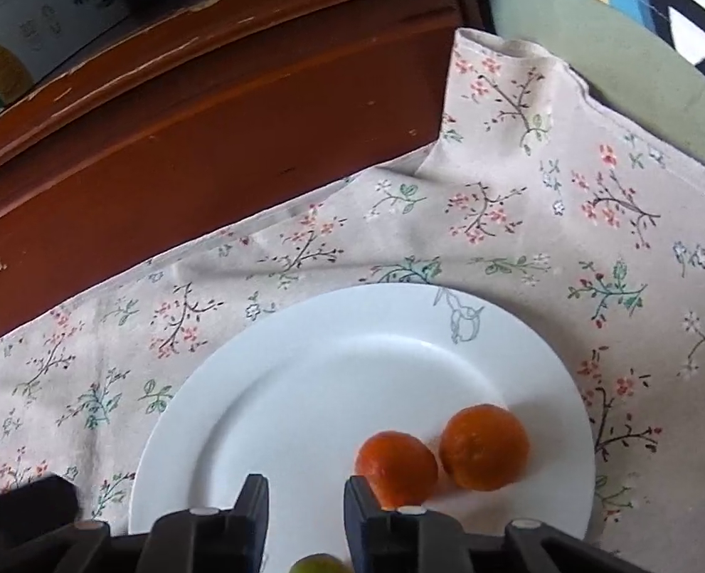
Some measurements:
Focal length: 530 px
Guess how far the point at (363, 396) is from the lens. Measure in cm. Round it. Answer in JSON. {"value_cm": 24}
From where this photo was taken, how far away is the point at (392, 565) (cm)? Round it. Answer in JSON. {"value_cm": 9}
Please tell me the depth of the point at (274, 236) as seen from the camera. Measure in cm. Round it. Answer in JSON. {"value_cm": 37}
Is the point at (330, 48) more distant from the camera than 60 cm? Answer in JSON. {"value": false}
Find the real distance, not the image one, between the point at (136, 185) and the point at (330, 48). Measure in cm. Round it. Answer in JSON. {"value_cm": 16}
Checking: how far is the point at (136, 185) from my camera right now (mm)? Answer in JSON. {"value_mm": 334}
